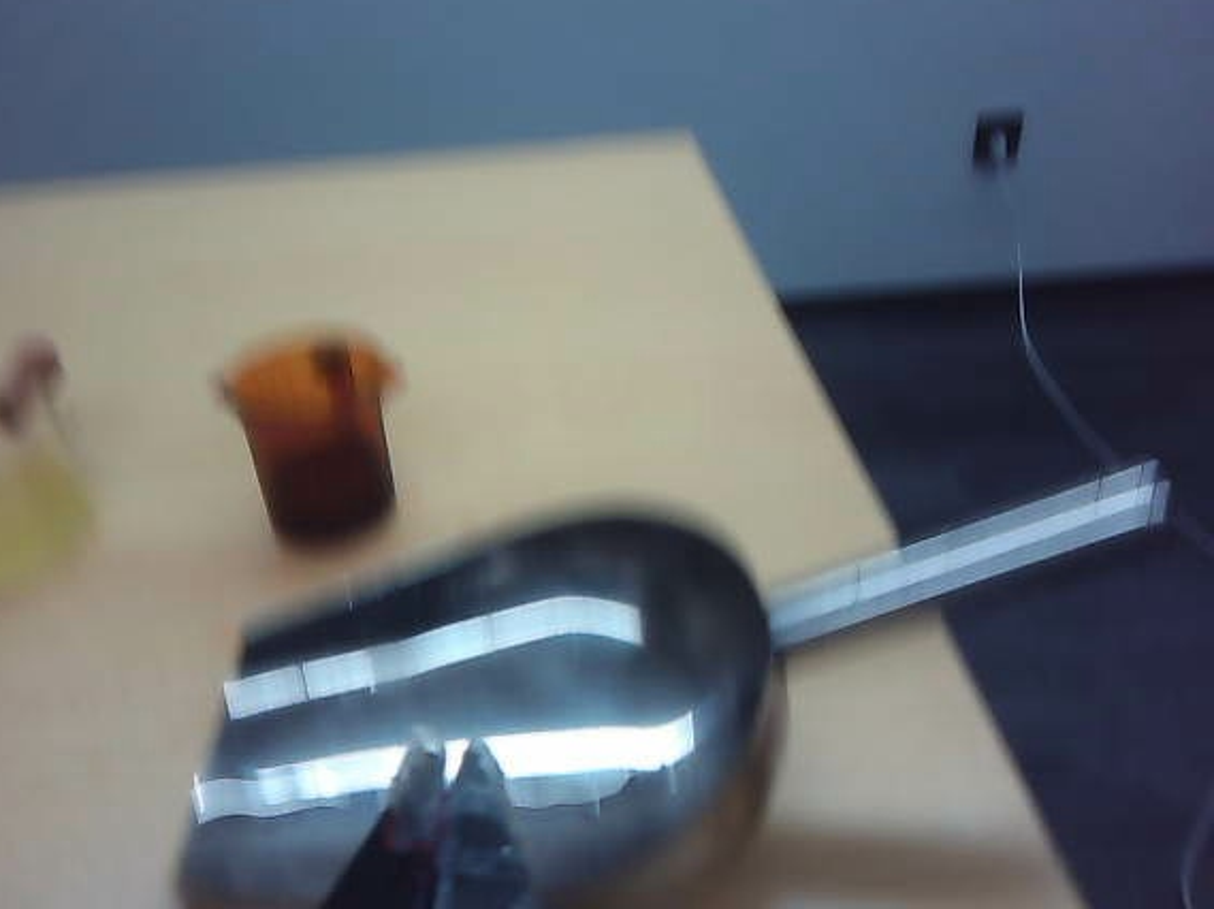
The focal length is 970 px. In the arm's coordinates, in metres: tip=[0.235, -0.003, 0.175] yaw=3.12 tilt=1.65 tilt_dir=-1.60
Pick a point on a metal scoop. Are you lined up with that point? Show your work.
Metal scoop: pixel (532, 720)
Where the gripper would land if lowered straight down: below the picture
Error right in the picture ≈ -0.008 m
Error up in the picture ≈ 0.135 m
Picture right, in the arm's axes = (cos(yaw), sin(yaw)) = (cos(3.12), sin(3.12)) = (-1.000, 0.022)
Picture up, in the arm's axes = (-sin(yaw), cos(yaw)) = (-0.022, -1.000)
Move = error right * picture right + error up * picture up = -0.008 * (-1.000, 0.022) + 0.135 * (-0.022, -1.000) = (0.005, -0.135) m
Goal = tip + move = (0.235, -0.003) + (0.005, -0.135) = (0.240, -0.138) m
Length of the move = sqrt(0.005^2 + (-0.135)^2) = 0.135 m
Lined up (within 0.02 m)? 0.135 >= 0.02, so no
